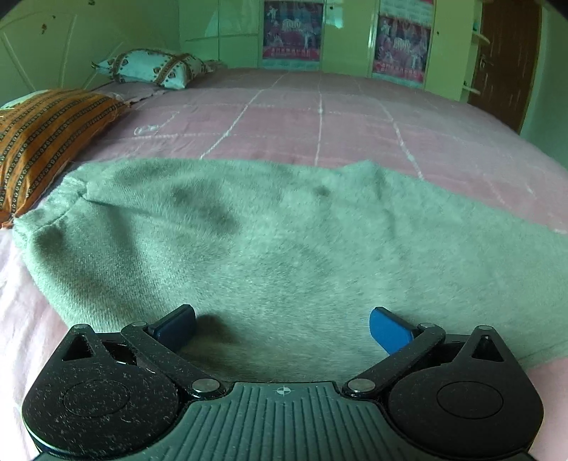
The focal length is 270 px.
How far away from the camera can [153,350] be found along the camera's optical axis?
76 mm

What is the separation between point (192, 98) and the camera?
22.57 inches

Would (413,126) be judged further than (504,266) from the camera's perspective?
Yes

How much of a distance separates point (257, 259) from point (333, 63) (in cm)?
178.3

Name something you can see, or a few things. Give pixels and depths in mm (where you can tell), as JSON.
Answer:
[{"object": "white patterned pillow", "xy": [153, 67], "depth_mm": 645}, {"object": "brown door", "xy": [503, 60]}, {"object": "grey-green fleecy pants", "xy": [277, 231], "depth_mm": 208}, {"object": "orange striped pillow", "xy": [46, 138]}, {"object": "pink bedspread", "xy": [319, 120], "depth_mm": 452}]

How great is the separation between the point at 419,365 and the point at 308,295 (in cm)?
9.7

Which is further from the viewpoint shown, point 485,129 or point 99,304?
point 485,129

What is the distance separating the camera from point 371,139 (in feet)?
1.317

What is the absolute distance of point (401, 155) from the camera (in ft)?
1.198

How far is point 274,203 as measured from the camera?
0.234 m

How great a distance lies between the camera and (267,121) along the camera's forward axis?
0.441m

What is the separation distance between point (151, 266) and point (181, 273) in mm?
25

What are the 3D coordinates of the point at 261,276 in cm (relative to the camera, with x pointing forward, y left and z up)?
(17.5, 1.4, -2.0)

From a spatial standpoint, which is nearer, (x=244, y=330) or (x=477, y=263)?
(x=244, y=330)

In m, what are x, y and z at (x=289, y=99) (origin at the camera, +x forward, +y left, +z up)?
(0.561, -0.019, 0.345)

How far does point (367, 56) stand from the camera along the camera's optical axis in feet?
4.496

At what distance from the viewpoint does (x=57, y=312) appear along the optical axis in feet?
0.463

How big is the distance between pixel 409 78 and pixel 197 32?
1492mm
